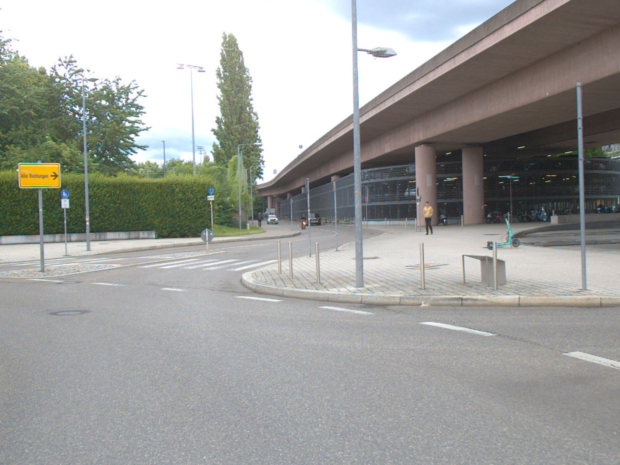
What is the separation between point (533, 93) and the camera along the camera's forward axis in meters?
42.0

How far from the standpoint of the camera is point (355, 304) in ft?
43.2

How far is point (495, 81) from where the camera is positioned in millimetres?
47233

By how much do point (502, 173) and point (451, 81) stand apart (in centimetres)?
2476

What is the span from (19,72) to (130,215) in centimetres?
1278

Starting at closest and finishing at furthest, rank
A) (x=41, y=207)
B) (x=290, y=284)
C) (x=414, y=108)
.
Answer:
(x=290, y=284) → (x=41, y=207) → (x=414, y=108)

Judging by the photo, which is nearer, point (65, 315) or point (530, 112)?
point (65, 315)

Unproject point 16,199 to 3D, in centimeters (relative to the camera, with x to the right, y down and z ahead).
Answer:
(-1736, -185, 4039)

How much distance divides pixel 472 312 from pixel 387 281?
167 inches

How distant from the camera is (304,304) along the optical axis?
1334 centimetres

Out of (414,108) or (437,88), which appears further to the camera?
(414,108)

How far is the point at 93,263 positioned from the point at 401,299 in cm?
1783

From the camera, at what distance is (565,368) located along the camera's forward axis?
6957 millimetres

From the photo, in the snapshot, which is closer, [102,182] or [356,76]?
[356,76]

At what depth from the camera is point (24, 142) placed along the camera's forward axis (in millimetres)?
44887

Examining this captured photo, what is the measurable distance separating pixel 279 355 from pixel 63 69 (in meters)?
43.9

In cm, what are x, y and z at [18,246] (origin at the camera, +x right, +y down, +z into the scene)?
(-1702, 80, 3985)

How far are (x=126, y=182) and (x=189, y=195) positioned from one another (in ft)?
14.2

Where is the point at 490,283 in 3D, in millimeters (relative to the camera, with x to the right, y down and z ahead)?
(3733, 998, 13933)

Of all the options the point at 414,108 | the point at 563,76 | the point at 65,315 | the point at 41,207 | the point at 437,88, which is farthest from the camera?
the point at 414,108

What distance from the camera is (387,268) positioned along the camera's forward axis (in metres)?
18.9

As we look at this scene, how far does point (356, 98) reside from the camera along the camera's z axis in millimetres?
14549

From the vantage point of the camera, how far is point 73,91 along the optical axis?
46.4 m
